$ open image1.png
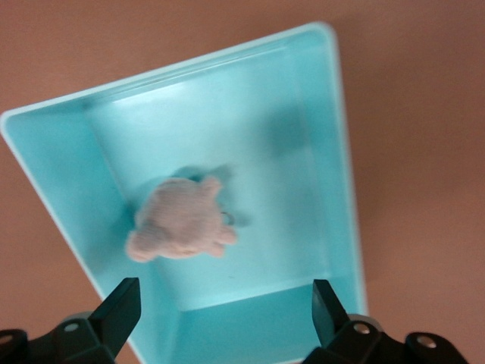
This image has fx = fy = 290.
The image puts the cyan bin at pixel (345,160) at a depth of 9 inches.
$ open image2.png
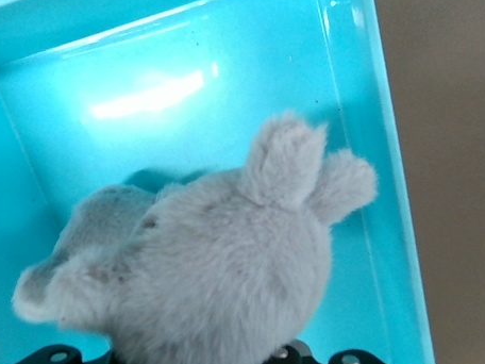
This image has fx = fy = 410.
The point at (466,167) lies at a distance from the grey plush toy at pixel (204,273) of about 9 inches.
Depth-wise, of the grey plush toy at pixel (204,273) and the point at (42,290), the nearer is the grey plush toy at pixel (204,273).
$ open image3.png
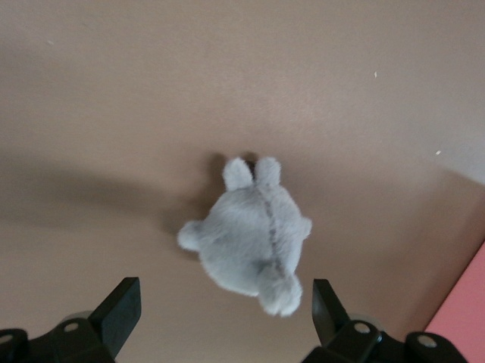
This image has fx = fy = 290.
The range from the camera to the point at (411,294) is 16 inches.
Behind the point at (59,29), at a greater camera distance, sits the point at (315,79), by 3 inches.
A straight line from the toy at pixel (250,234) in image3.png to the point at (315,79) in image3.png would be 6 inches long.
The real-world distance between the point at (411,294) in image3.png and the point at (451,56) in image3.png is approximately 12 inches.
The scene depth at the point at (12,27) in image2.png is 8 inches.
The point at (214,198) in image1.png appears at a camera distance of 12 inches.
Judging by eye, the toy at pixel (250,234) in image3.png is 8 inches from the camera.
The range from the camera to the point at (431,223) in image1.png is 15 inches.
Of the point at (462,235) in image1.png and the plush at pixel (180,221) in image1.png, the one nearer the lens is the plush at pixel (180,221) in image1.png.
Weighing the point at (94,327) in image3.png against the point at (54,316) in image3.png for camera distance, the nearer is the point at (94,327) in image3.png.
